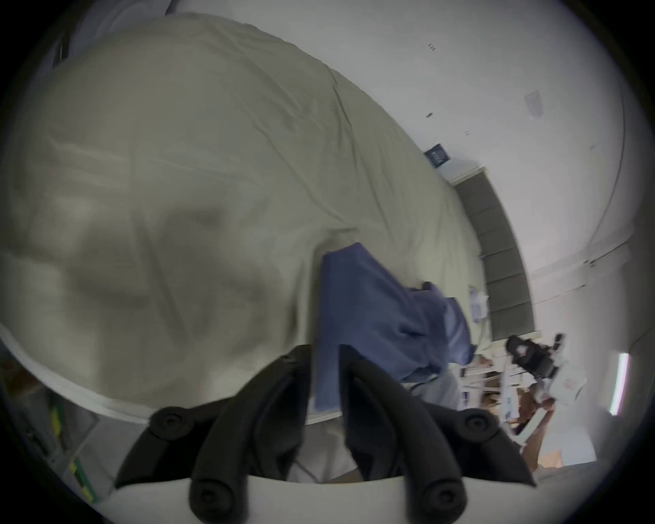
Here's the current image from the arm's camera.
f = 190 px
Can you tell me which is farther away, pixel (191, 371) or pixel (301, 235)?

pixel (301, 235)

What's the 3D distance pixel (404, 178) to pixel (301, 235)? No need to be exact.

about 430 mm

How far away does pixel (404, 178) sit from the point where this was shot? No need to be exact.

about 490 mm

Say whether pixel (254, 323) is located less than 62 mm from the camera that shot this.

no

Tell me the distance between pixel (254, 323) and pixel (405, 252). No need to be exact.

about 301 mm

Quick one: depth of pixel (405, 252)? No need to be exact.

about 352 mm

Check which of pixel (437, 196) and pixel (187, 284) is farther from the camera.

pixel (437, 196)

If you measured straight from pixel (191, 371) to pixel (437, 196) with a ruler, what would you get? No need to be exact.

about 905 mm

